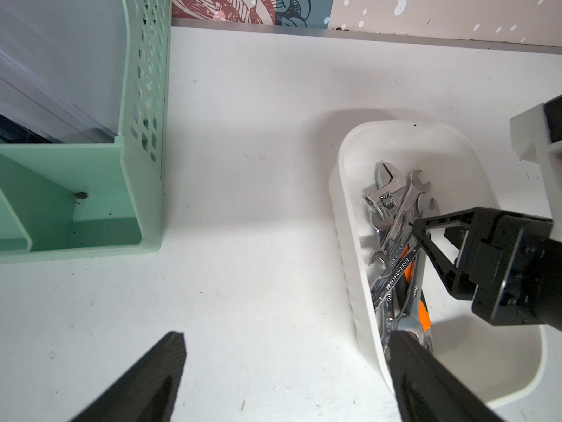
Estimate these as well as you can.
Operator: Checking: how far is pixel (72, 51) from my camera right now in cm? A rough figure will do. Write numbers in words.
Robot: Nineteen centimetres
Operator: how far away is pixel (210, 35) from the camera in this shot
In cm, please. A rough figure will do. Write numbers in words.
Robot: Thirty-three centimetres
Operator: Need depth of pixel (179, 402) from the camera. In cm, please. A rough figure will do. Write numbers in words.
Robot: Twenty-two centimetres
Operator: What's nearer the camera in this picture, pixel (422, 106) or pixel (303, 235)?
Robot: Pixel (303, 235)
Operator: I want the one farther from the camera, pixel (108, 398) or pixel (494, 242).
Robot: Pixel (494, 242)
